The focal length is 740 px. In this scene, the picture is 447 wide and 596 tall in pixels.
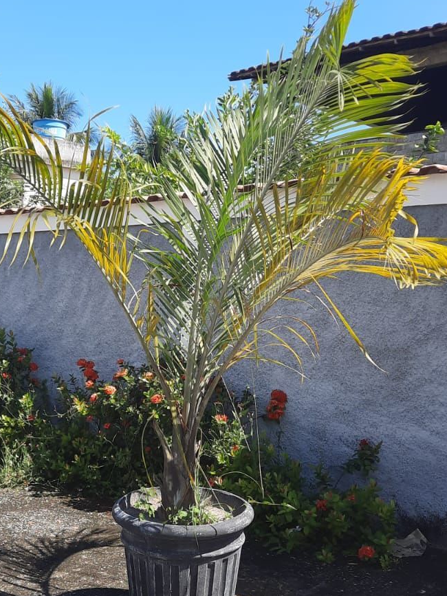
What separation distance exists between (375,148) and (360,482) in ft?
8.30

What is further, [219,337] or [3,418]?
[3,418]

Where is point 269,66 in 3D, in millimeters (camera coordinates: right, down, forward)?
(219, -1112, 3600)

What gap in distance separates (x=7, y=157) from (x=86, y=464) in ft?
10.1

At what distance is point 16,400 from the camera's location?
6710 millimetres

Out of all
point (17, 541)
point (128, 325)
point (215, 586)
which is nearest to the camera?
point (215, 586)

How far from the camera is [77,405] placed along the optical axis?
600 cm

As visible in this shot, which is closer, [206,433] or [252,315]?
[252,315]

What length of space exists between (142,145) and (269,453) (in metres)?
17.5

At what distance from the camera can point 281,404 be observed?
215 inches

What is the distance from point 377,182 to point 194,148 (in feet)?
2.99

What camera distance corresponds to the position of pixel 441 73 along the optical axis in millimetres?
11335

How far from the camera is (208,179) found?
3.70 meters

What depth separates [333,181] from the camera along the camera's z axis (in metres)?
3.44

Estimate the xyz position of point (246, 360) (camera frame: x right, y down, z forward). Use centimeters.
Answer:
(17, 48, 569)

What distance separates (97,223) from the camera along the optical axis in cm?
365

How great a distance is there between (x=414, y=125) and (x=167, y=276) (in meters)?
9.29

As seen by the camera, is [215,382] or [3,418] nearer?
[215,382]

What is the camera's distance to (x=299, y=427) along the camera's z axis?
5.42 meters

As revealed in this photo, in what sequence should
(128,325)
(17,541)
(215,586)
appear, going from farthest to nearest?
1. (128,325)
2. (17,541)
3. (215,586)

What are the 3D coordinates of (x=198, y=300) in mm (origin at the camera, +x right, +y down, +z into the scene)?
(-125, 10, 3608)

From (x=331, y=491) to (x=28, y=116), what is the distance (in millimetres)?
2982

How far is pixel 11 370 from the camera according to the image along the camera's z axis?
688 cm
